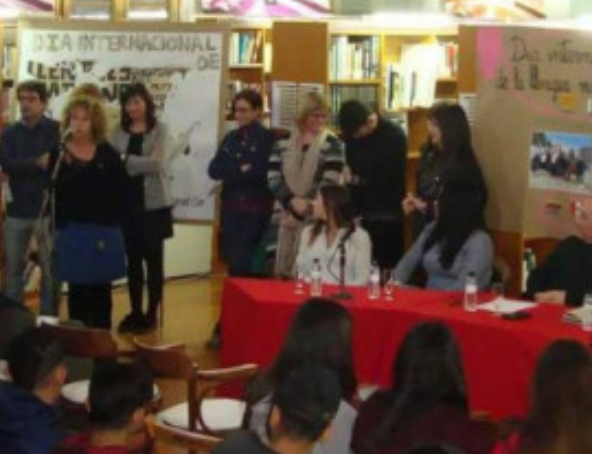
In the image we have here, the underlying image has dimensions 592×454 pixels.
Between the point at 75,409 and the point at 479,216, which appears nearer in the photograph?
the point at 75,409

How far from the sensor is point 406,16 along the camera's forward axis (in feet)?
43.9

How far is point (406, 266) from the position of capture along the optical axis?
9.02 meters

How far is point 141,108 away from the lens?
1053 cm

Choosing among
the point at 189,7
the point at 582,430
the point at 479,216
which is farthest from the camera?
the point at 189,7

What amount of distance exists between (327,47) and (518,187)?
213 centimetres

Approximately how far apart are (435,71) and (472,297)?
595 cm

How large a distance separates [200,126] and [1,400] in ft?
18.5

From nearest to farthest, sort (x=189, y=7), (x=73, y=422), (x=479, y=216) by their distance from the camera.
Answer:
(x=73, y=422)
(x=479, y=216)
(x=189, y=7)

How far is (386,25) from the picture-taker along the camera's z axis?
1325cm

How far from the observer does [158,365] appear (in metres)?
6.98

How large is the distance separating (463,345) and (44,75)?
15.0 feet

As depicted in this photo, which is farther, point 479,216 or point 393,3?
point 393,3

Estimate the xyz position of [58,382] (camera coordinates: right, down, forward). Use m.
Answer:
(-0.79, 0.52, 5.71)

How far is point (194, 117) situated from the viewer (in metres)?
11.0

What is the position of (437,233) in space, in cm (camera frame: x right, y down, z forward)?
(74, 3, 898)

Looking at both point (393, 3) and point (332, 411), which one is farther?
point (393, 3)

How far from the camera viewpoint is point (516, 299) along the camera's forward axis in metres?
9.03

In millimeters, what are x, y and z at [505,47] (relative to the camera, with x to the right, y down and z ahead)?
(1195, -1025, 9760)

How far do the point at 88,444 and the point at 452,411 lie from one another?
108 cm

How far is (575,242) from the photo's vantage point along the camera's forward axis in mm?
8421

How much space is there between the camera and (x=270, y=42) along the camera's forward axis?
12810 millimetres

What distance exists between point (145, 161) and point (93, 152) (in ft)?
1.81
